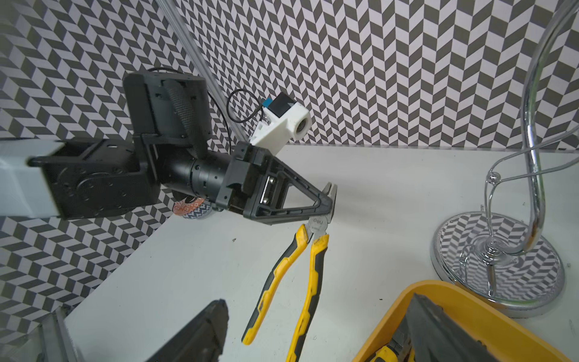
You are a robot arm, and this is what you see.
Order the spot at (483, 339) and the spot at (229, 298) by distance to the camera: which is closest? The spot at (483, 339).
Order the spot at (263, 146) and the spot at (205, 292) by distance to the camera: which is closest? The spot at (263, 146).
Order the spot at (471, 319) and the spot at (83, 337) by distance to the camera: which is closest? The spot at (471, 319).
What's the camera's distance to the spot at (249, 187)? 19.3 centimetres.
